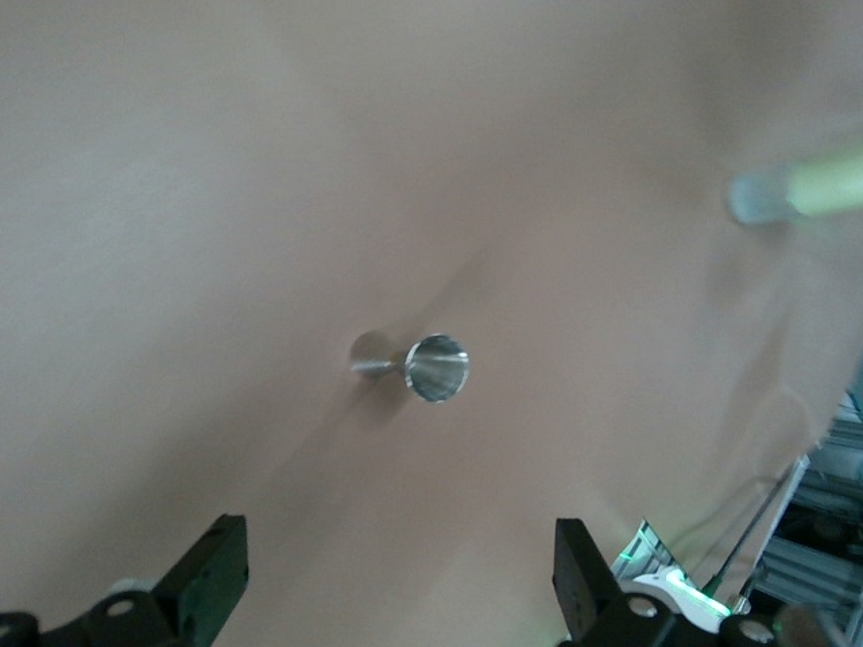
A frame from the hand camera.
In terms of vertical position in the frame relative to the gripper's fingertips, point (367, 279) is further up.
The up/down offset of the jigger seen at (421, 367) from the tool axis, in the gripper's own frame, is 17 millimetres up.
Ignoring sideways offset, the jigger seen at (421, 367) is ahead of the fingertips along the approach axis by 212 millimetres.
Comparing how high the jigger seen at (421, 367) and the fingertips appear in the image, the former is higher.
